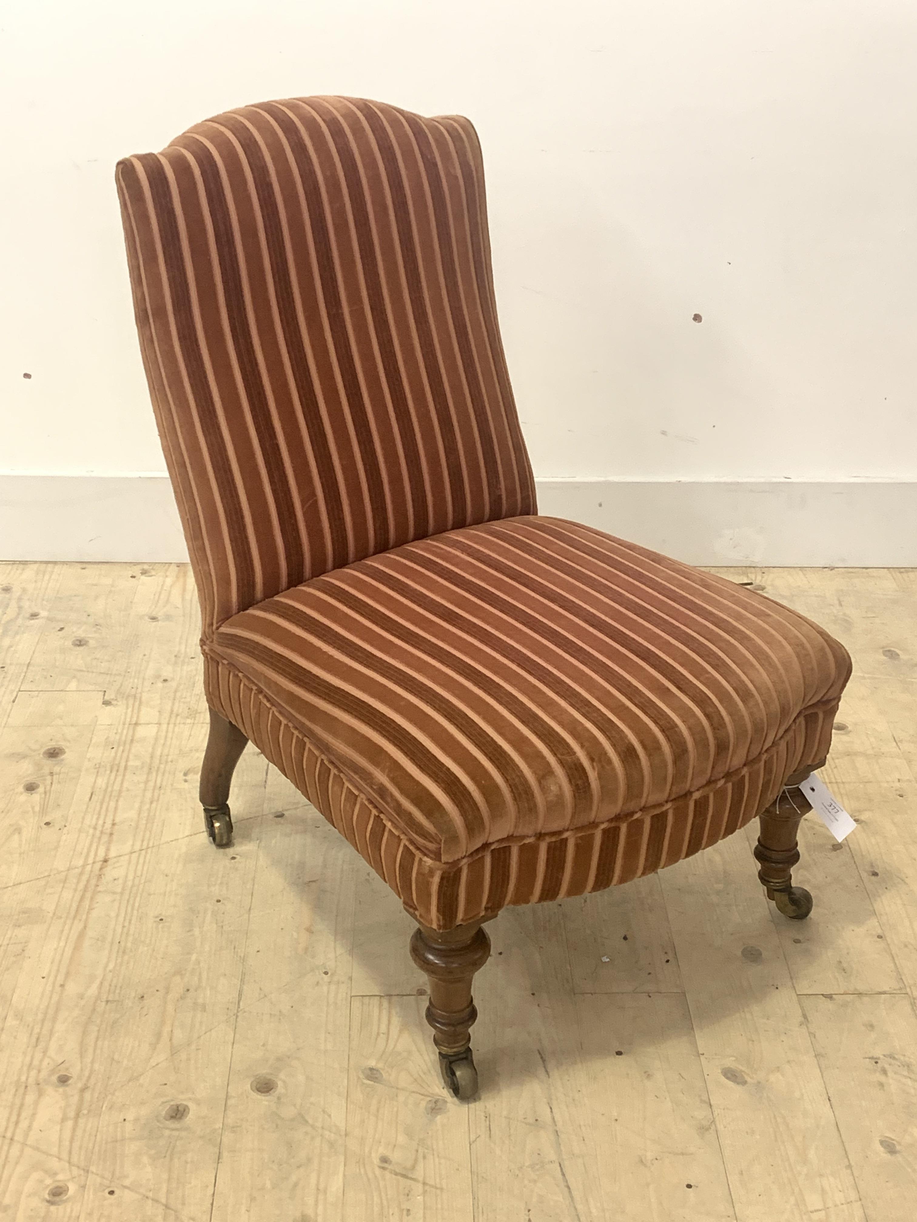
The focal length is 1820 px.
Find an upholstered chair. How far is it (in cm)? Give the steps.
Position in the image: (433, 551)
Endpoints: (191, 133), (624, 881)
Apparent span = sqrt((624 - 191)**2 + (881 - 133)**2) = 864 px
Physical span ~ 97.5 cm
Distance = focal length * physical span / apparent span = 1820 * 97.5 / 864 = 205.4 cm
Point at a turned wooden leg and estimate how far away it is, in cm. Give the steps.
Position in the image: (452, 997)
Endpoints: (448, 930), (459, 1097)
Apparent span = sqrt((459 - 448)**2 + (1097 - 930)**2) = 167 px
Physical span ~ 18.2 cm
Distance = focal length * physical span / apparent span = 1820 * 18.2 / 167 = 198.3 cm
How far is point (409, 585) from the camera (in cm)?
210.9
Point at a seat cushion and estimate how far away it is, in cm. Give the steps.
Position in the image: (528, 692)
Endpoints: (210, 682), (836, 706)
Apparent span = sqrt((836 - 210)**2 + (706 - 682)**2) = 626 px
Physical span ~ 68.0 cm
Distance = focal length * physical span / apparent span = 1820 * 68.0 / 626 = 197.7 cm
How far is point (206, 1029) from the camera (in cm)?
212.3
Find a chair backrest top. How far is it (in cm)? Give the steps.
Position in the image: (319, 338)
Endpoints: (297, 100), (337, 566)
Apparent span = sqrt((337 - 297)**2 + (566 - 100)**2) = 468 px
Physical span ~ 54.3 cm
Distance = focal length * physical span / apparent span = 1820 * 54.3 / 468 = 211.2 cm
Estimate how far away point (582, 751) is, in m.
1.875
